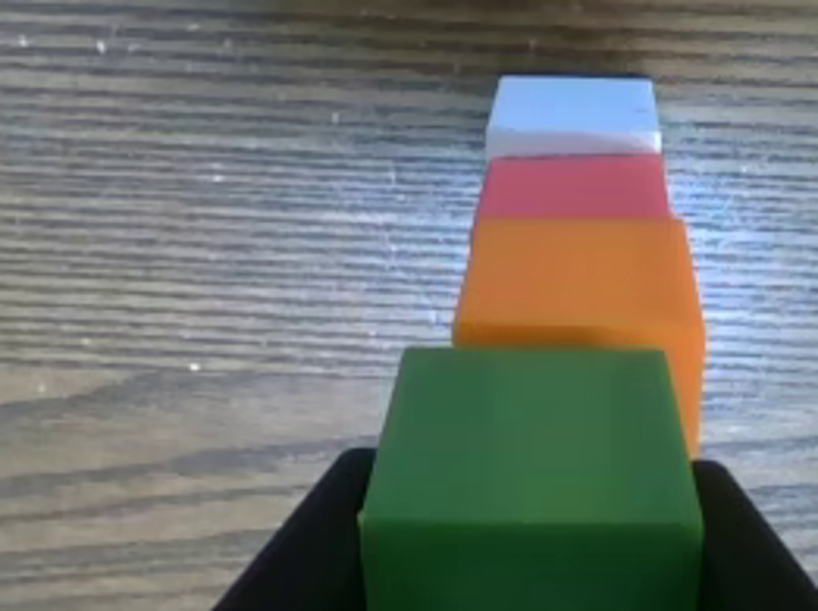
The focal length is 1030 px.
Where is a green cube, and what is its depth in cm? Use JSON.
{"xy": [534, 521], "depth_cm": 8.3}
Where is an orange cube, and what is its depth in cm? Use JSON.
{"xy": [581, 283], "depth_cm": 11.6}
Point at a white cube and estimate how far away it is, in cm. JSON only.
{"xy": [562, 114], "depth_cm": 15.8}
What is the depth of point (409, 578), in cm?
8.4
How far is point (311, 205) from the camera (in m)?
0.187
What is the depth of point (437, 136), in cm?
18.0
